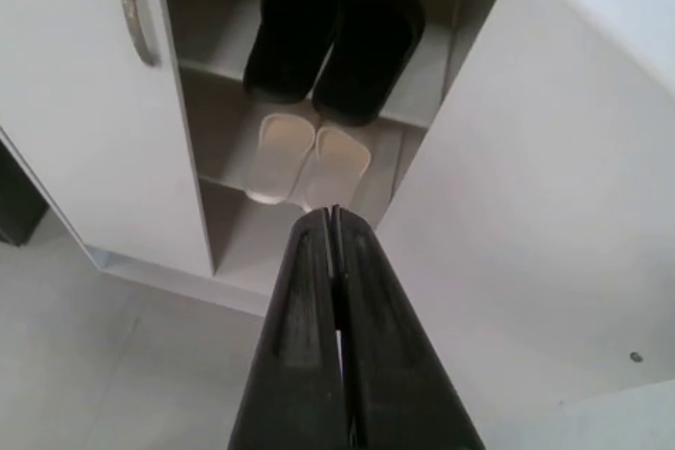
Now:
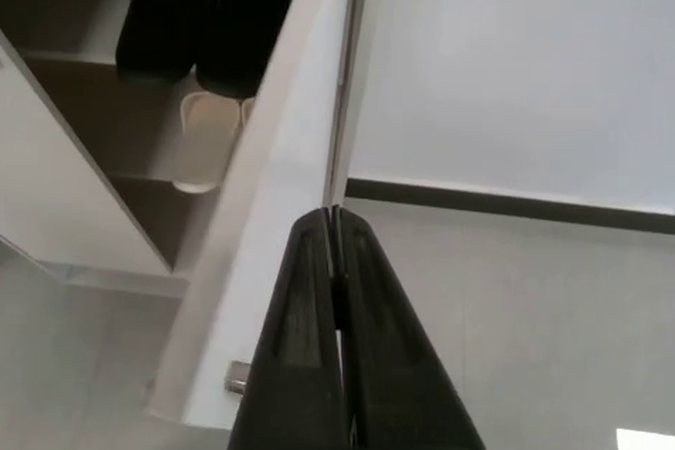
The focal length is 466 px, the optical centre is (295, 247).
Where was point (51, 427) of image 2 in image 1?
[69, 408]
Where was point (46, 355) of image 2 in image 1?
[73, 337]
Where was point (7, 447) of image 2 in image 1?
[23, 422]
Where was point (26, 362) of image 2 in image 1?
[53, 341]
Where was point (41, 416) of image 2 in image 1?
[61, 396]
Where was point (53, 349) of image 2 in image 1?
[81, 333]
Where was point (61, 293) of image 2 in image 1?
[97, 280]
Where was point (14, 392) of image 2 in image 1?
[38, 369]
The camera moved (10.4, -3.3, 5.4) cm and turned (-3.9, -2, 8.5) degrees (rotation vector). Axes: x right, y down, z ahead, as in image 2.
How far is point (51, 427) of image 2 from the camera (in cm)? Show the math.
In image 1: (69, 408)
Lens distortion: small
Corrected for the turn = (69, 408) rotated by (3.9, 2, -8.5) degrees = (116, 400)
Disparity in x = 116 − 51 = 65 px
Pixels from centre = 116 − 295 = -179 px
Depth = (focal length × move right − pixels from centre × move ahead) ÷ disparity = (466 × 10.4 − (-179) × 5.4) ÷ 65 = (4846.4 − (-966.6)) ÷ 65 = 5813 ÷ 65 = 89.4 cm
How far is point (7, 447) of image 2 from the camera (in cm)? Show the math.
In image 1: (23, 422)
Lens distortion: small
Corrected for the turn = (23, 422) rotated by (3.9, 2, -8.5) degrees = (76, 419)
Disparity in x = 76 − 7 = 69 px
Pixels from centre = 76 − 295 = -219 px
Depth = (focal length × move right − pixels from centre × move ahead) ÷ disparity = (466 × 10.4 − (-219) × 5.4) ÷ 69 = (4846.4 − (-1182.6)) ÷ 69 = 6029 ÷ 69 = 87.4 cm
